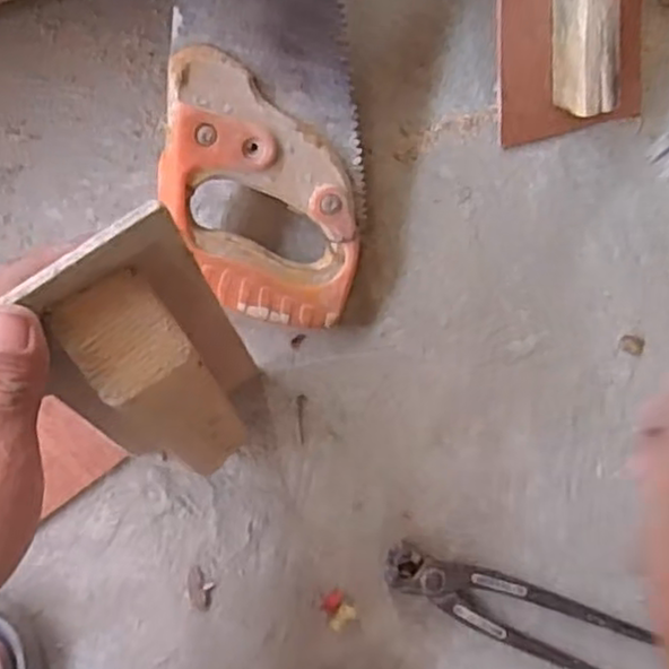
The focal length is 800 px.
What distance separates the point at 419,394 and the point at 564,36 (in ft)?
0.74

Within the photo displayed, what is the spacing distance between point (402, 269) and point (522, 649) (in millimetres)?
247

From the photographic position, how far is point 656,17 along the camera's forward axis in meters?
0.51

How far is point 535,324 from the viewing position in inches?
19.92

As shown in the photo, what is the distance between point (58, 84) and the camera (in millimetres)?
452

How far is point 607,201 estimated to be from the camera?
51.1 cm

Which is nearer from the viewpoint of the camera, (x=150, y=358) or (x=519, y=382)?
(x=150, y=358)

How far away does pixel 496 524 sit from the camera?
0.51m

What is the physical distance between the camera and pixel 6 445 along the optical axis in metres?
0.25

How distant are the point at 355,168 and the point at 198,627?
28.3cm

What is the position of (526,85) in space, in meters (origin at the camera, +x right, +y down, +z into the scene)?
(0.115, -0.149, 0.475)

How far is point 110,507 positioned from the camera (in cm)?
46.3

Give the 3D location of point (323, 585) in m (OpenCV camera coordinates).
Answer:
(-0.007, 0.152, 0.486)

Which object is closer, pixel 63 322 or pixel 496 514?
pixel 63 322

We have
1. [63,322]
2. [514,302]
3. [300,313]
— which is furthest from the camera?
[514,302]

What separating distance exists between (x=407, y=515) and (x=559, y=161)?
0.792 feet

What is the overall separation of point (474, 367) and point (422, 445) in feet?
0.19

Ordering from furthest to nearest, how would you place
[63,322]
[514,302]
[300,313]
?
[514,302], [300,313], [63,322]

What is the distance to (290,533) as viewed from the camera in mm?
482

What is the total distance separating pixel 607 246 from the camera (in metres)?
0.51

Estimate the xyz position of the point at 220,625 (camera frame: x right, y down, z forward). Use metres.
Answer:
(-0.067, 0.172, 0.476)

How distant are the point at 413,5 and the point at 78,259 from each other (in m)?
0.32

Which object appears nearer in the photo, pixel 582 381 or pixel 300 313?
pixel 300 313
